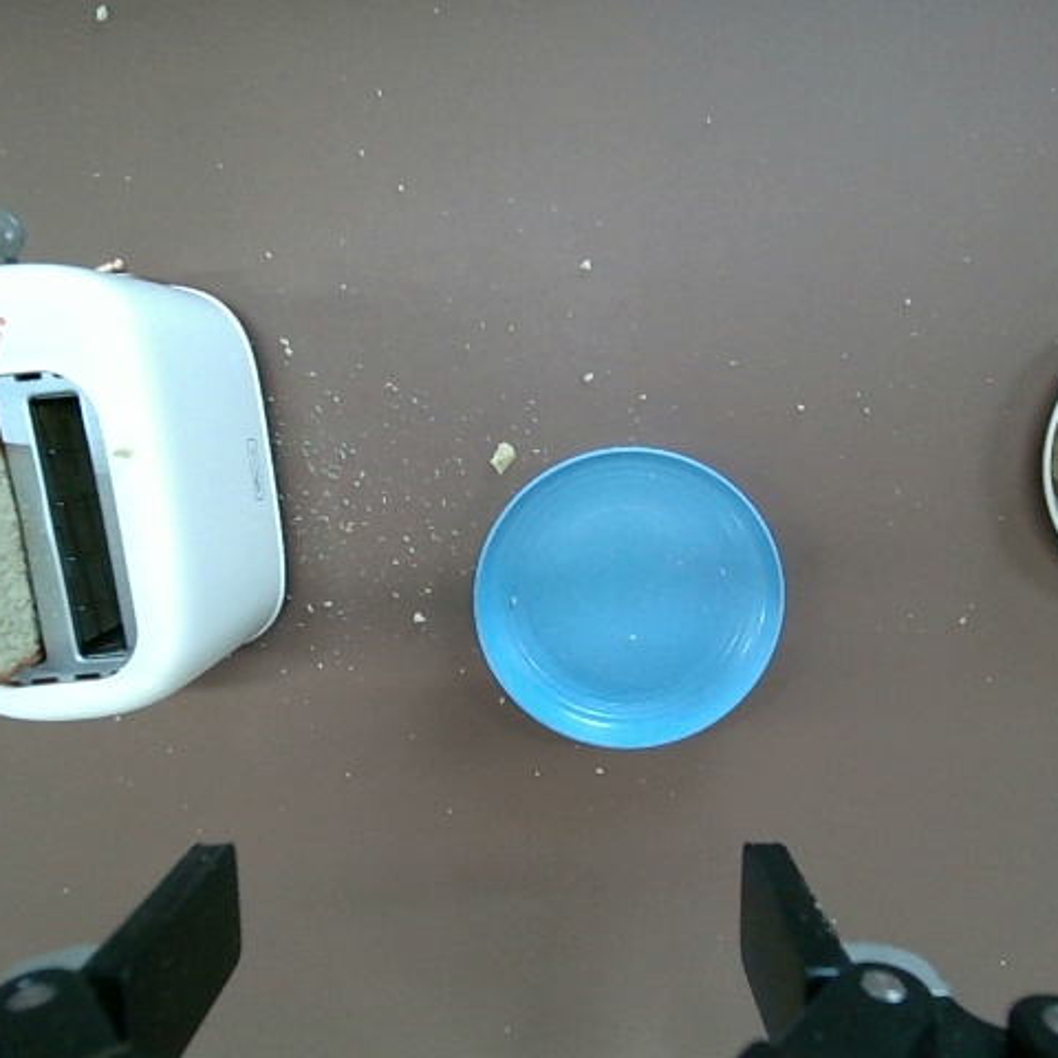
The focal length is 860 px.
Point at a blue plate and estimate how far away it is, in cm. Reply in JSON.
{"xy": [631, 583], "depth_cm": 56.1}
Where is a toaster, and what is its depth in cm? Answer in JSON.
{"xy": [115, 386], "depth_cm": 39.2}
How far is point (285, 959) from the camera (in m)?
0.62
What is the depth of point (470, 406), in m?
0.55
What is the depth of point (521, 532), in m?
0.55
